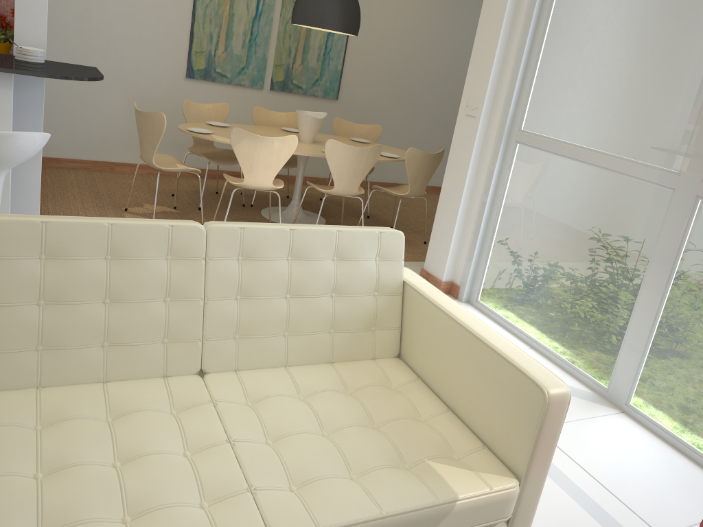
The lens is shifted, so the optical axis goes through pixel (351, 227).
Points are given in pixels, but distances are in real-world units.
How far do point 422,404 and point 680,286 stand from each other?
65.3 inches

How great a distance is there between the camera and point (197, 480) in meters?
1.56

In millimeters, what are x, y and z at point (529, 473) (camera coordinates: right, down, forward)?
(525, 726, 1791)

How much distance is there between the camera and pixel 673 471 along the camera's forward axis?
277 centimetres

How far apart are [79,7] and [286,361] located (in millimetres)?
4790

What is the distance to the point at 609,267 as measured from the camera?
11.0 ft

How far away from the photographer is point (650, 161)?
314 centimetres

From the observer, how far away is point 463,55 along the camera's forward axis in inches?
297

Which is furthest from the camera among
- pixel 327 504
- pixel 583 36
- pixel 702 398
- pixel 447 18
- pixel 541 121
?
pixel 447 18

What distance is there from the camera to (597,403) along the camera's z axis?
3266 millimetres

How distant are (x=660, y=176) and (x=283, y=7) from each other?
4497mm

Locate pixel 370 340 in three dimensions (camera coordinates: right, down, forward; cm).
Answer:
(7, 43, 232)

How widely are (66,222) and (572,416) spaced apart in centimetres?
254

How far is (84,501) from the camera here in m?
1.42

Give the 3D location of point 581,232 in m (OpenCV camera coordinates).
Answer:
(1.33, 0.03, 3.52)

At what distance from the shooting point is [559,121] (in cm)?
369

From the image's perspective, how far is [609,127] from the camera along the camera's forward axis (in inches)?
133

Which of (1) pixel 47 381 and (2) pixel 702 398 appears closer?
(1) pixel 47 381

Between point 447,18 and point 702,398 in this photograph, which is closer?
point 702,398

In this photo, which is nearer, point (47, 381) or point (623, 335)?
point (47, 381)

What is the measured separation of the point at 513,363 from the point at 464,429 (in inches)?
12.4

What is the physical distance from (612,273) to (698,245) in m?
0.51

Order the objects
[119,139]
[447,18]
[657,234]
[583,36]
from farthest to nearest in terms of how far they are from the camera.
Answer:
[447,18] → [119,139] → [583,36] → [657,234]
